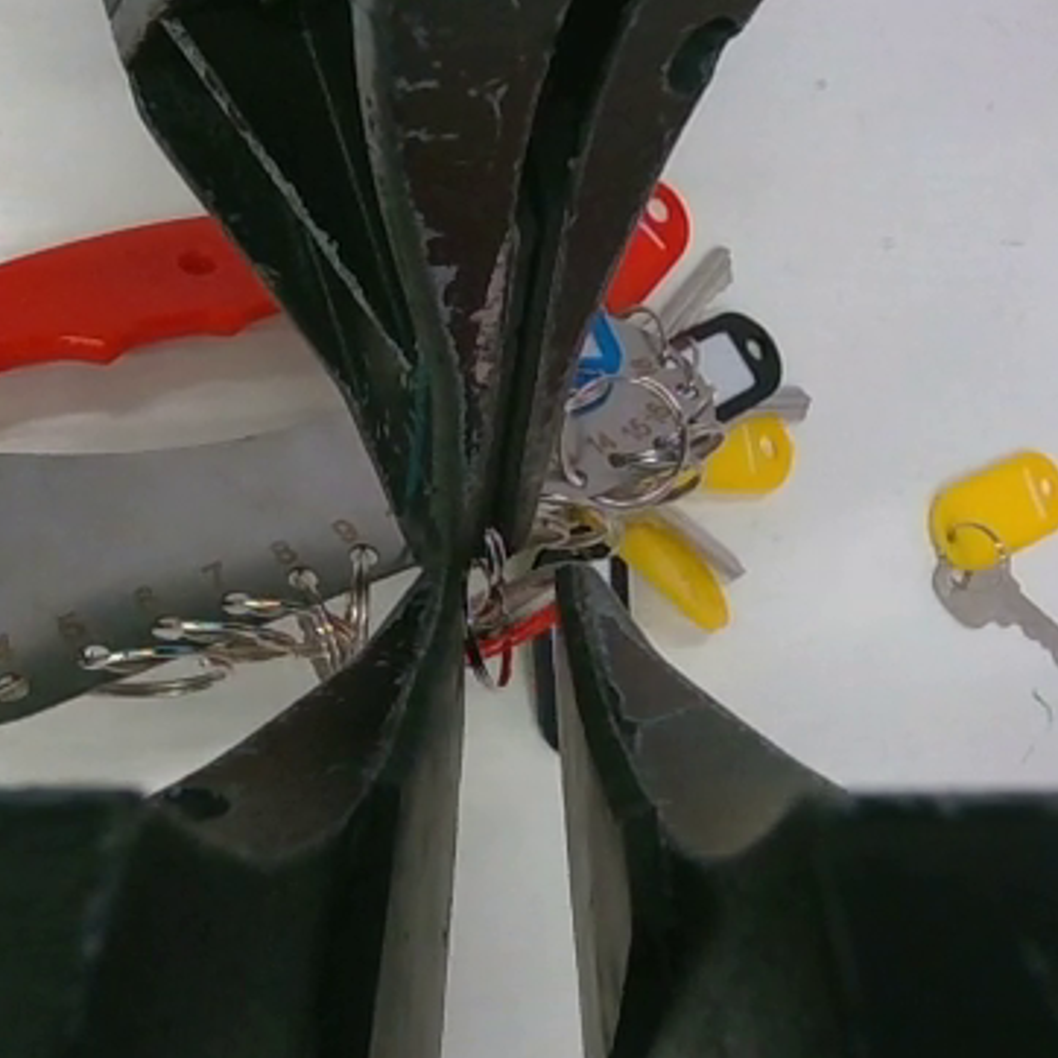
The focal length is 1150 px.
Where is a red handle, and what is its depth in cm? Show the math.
Pixel: (112, 293)
Edge pixels: (34, 255), (62, 357)
Size in the image = √((62 - 34)² + (357 - 255)²) = 106 px
Real size ≈ 1.8 cm
Distance = focal length · real size / size in the image = 1150 · 1.8 / 106 = 19.5 cm
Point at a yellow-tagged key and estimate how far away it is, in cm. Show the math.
Pixel: (1003, 510)
Edge pixels: (978, 471), (1018, 549)
Size in the image = √((1018 - 978)² + (549 - 471)²) = 88 px
Real size ≈ 2.2 cm
Distance = focal length · real size / size in the image = 1150 · 2.2 / 88 = 28.8 cm
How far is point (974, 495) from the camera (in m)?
0.283
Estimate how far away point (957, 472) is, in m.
0.287
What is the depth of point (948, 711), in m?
0.275
